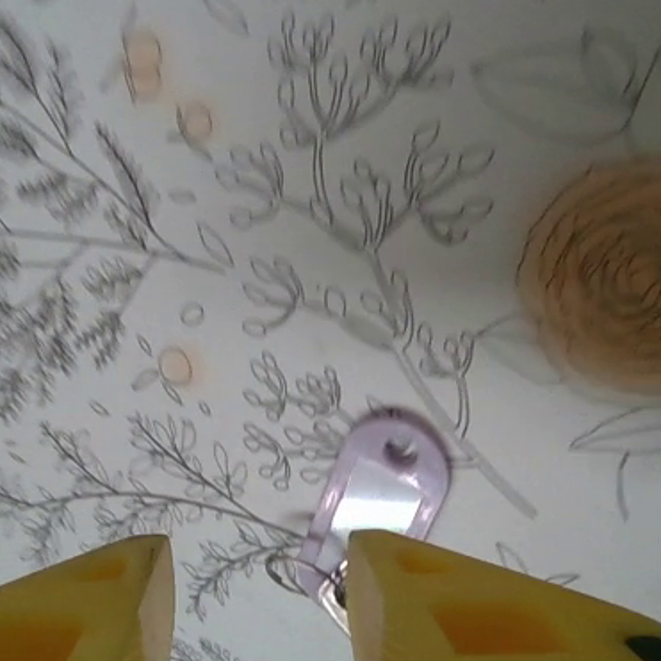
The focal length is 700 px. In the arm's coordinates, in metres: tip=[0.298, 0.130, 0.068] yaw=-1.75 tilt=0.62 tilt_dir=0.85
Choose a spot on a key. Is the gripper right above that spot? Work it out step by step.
Key: pixel (380, 489)
Where the gripper would land: (392, 448)
Error right in the picture ≈ -0.002 m
Error up in the picture ≈ -0.010 m
Picture right, in the arm's axes = (cos(yaw), sin(yaw)) = (cos(-1.75), sin(-1.75)) = (-0.178, -0.984)
Picture up, in the arm's axes = (-sin(yaw), cos(yaw)) = (0.984, -0.178)
Move = error right × picture right + error up × picture up = -0.002 × (-0.178, -0.984) + (-0.010) × (0.984, -0.178) = (-0.009, 0.004) m
New position = tip + move = (0.298, 0.130) + (-0.009, 0.004) = (0.289, 0.134) m
Distance to move = √((-0.009)² + 0.004²) = 0.010 m
Lined up (within 0.02 m)? 0.010 < 0.02, so yes
